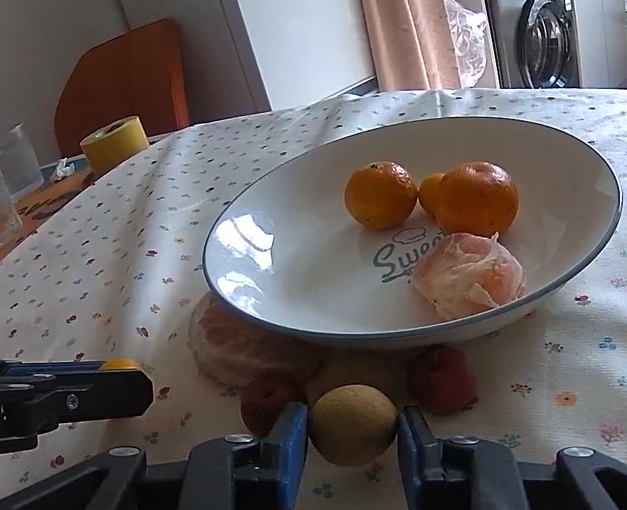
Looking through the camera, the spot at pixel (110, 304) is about 326 millimetres away.
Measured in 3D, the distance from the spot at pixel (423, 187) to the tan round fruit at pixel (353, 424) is 187 millimetres.
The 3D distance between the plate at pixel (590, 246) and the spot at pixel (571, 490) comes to 136 millimetres.
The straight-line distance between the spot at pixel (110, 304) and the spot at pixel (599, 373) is 283 millimetres.
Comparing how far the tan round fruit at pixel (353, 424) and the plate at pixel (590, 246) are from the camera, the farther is the plate.
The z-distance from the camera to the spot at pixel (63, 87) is 1293 millimetres.
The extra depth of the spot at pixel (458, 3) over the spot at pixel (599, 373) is 1171 millimetres.
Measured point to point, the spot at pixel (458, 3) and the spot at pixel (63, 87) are 1116 millimetres apart.
